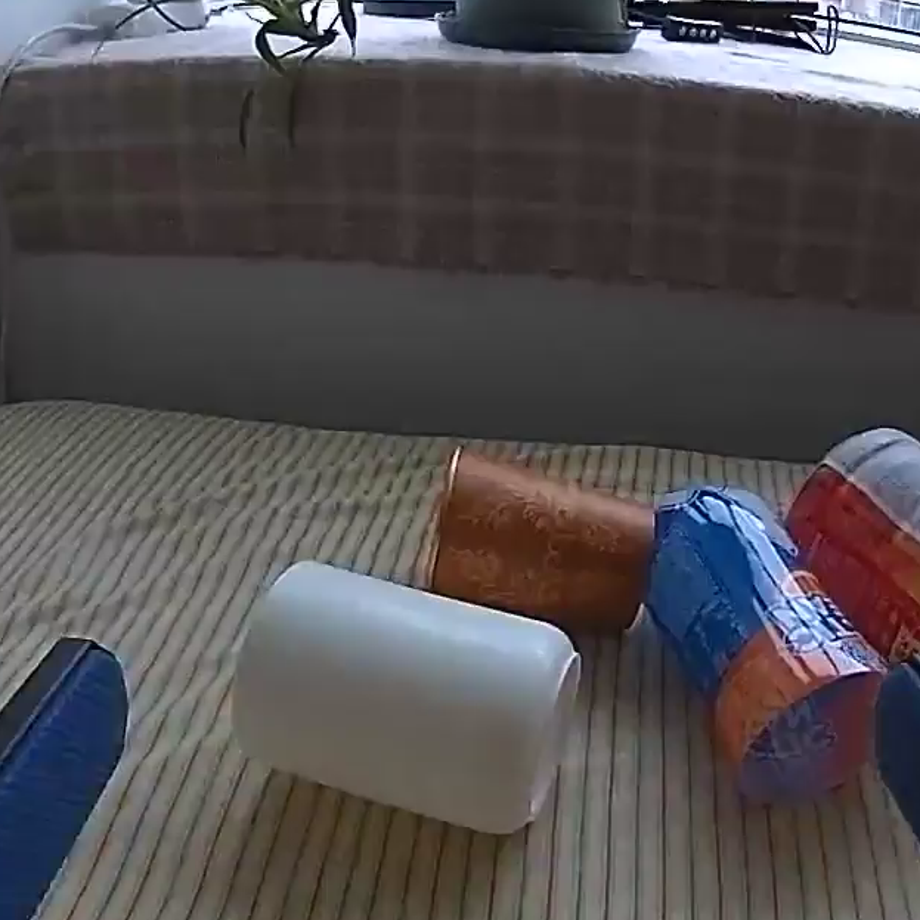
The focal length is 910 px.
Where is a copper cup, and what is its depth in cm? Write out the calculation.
Location: (557, 553)
Endpoints: (438, 516), (646, 579)
Apparent size = √((646 − 438)² + (579 − 516)²) = 217 px
Real size ≈ 8.4 cm
Depth = focal length × real size ÷ apparent size = 910 × 8.4 ÷ 217 = 35.2 cm
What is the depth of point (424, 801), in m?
0.258
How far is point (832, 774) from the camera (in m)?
0.287
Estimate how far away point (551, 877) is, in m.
0.264
